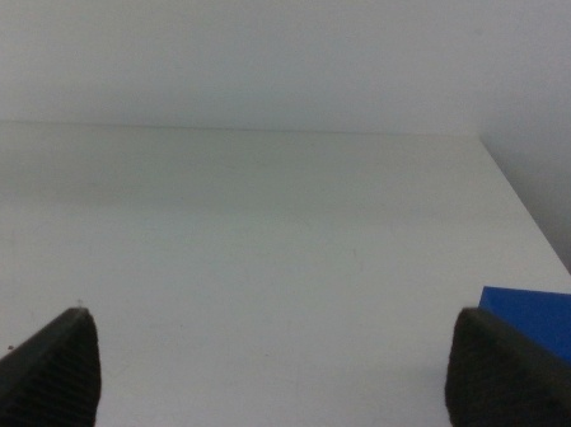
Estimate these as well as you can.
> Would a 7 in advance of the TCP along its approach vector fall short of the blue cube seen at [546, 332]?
no
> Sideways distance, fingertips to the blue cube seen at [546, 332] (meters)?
right 0.139 m
